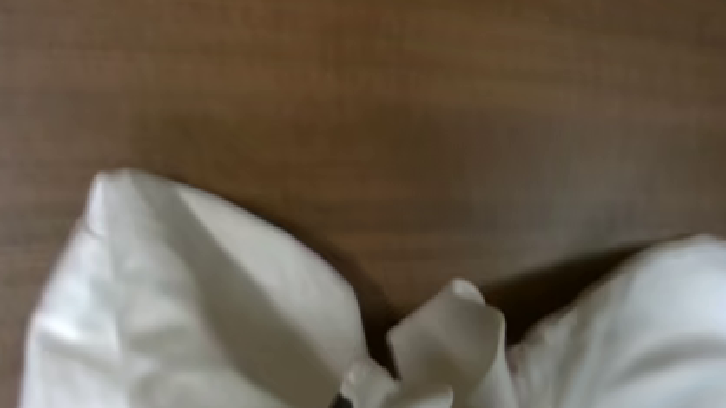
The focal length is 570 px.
distance camera the point at 171,136
a. 10.1 centimeters
b. 20.8 centimeters
b

What's the depth of the point at 118,353 in this frame?
a. 11.2 centimeters
b. 19.6 centimeters
b

How far is the point at 452,52 from me, looking through this camera?
a. 50.4 centimeters
b. 34.8 centimeters
c. 24.0 centimeters
c

camera to the point at 565,87 longer than camera to the point at 37,141?
a. Yes
b. No
a

Estimate the distance that separates the point at 118,353 and the point at 565,87.
a. 4.9 centimeters
b. 21.5 centimeters
c. 10.2 centimeters
b

Compute the depth of the point at 63,329 in camera coordinates.
a. 13.3 centimeters
b. 19.5 centimeters
c. 28.5 centimeters
b

Camera-to-point at 49,165 range?
a. 37.8 centimeters
b. 19.7 centimeters
c. 72.5 centimeters
b

